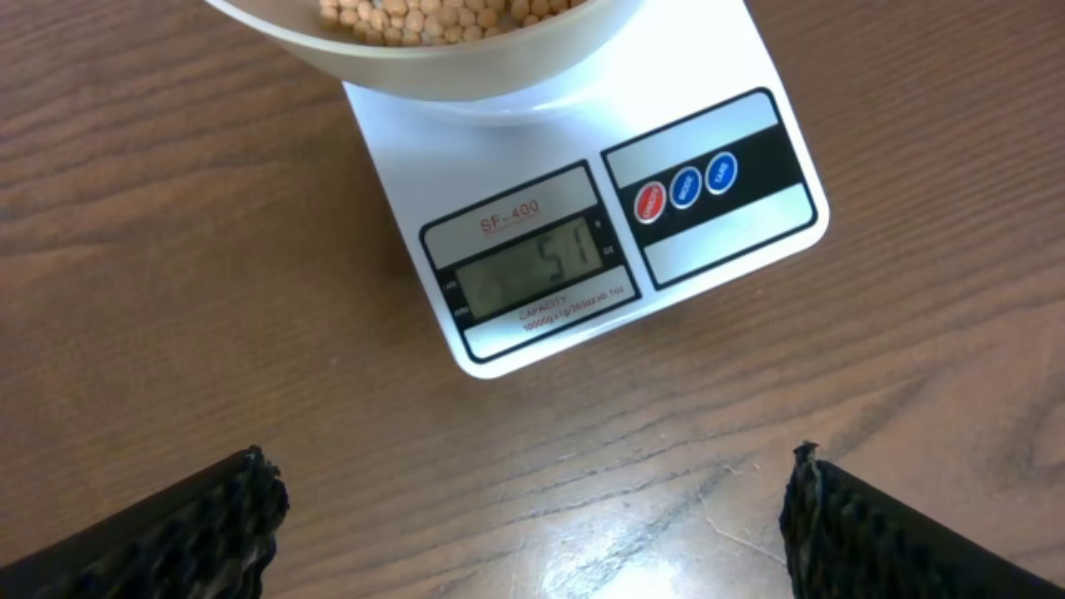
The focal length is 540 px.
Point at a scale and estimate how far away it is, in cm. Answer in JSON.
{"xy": [596, 192], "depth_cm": 19.8}
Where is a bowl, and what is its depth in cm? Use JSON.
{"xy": [490, 67], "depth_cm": 13.1}
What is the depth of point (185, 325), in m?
0.220
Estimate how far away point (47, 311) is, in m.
0.222
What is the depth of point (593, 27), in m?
0.133
